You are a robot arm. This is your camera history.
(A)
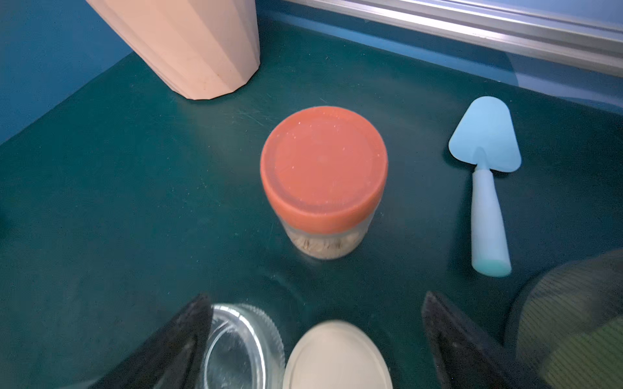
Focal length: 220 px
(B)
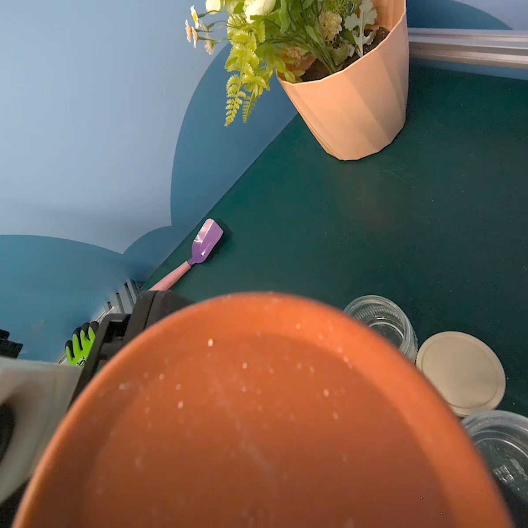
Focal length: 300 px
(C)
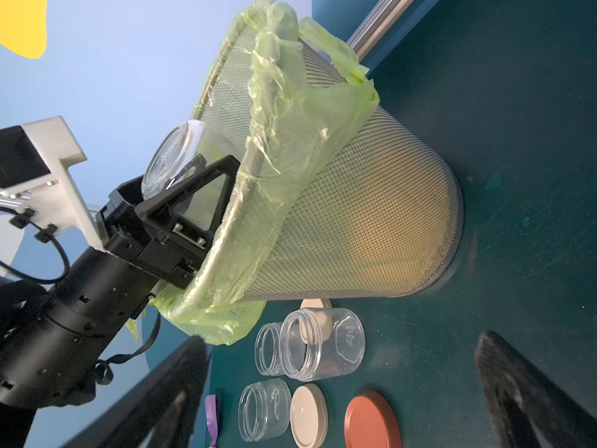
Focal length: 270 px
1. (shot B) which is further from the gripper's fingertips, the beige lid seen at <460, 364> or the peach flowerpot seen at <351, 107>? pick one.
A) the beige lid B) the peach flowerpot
B
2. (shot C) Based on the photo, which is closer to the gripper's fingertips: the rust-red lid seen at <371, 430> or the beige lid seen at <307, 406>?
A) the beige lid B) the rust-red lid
B
